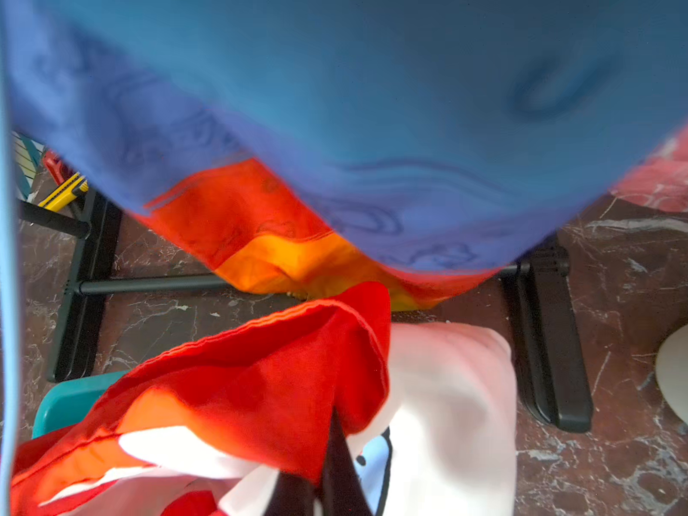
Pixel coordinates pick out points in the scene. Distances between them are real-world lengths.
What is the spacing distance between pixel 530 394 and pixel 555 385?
2.5cm

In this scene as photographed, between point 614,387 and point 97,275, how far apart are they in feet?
1.94

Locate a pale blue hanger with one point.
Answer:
(0, 267)

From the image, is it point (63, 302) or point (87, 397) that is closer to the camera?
point (87, 397)

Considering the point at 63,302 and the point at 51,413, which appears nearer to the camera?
the point at 51,413

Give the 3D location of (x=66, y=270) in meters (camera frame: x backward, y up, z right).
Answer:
(-0.430, -0.020, -0.457)

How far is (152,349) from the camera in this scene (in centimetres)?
35.6

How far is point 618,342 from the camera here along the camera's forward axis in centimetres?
26.0

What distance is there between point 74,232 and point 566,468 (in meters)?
0.60

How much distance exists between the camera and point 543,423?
0.845ft

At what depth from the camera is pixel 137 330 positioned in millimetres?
369

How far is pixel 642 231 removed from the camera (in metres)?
0.28

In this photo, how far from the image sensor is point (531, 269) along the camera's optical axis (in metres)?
0.25

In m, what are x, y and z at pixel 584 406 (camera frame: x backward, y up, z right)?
(-0.223, -0.097, 0.167)

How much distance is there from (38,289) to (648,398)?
0.77 metres

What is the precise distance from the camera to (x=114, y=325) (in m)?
0.38

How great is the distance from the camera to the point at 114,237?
414 millimetres

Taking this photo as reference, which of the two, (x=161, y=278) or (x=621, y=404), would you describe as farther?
(x=161, y=278)
